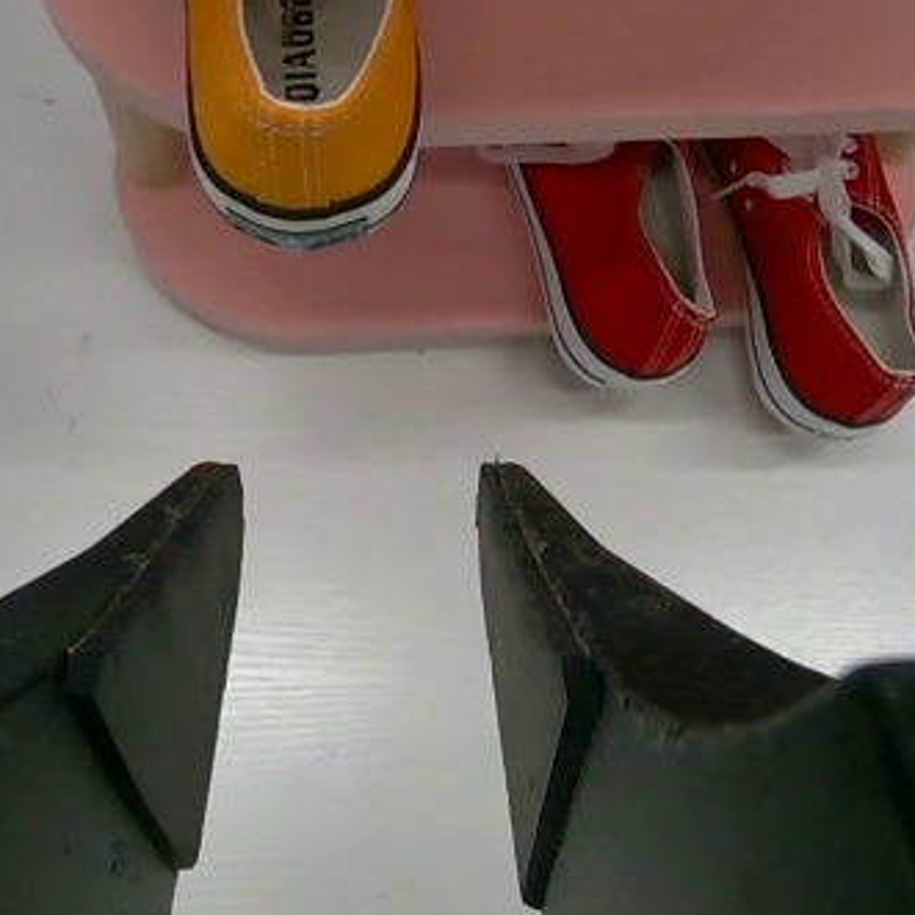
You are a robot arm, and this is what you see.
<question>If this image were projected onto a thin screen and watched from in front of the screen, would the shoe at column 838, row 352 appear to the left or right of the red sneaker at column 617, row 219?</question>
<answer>right</answer>
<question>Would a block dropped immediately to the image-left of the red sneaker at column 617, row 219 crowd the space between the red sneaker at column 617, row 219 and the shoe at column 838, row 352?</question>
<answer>no</answer>
